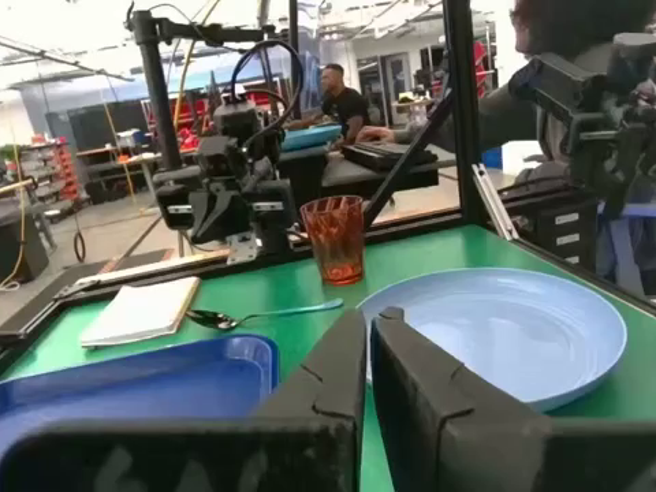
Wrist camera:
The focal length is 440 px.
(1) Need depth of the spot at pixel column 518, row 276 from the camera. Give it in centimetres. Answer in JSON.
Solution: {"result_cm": 49.0}
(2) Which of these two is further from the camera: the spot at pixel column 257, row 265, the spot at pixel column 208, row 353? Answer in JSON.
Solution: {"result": "spot at pixel column 257, row 265"}
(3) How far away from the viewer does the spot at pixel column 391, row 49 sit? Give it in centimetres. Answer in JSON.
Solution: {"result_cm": 396.9}
